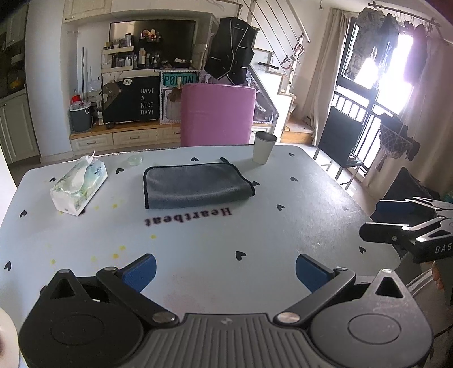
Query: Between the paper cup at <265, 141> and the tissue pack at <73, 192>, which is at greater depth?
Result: the paper cup
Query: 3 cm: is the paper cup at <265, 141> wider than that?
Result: yes
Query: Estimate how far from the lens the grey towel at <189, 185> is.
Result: 59.2 cm
